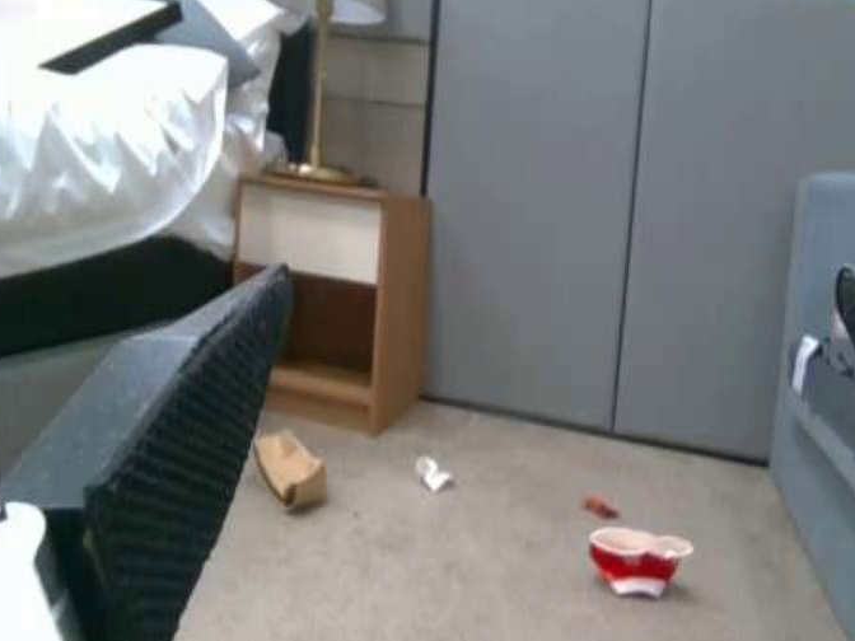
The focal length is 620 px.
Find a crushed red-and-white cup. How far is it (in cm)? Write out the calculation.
Location: (635, 561)
Edges: (591, 555), (677, 571)
Span in the image = √((677 − 591)² + (571 − 555)²) = 87 px
True span ≈ 13.9 cm
Distance from the camera = focal length × true span ÷ span in the image = 620 × 13.9 ÷ 87 = 99.1 cm
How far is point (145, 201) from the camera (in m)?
1.156
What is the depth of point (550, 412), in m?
1.711
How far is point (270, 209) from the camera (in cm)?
148.6
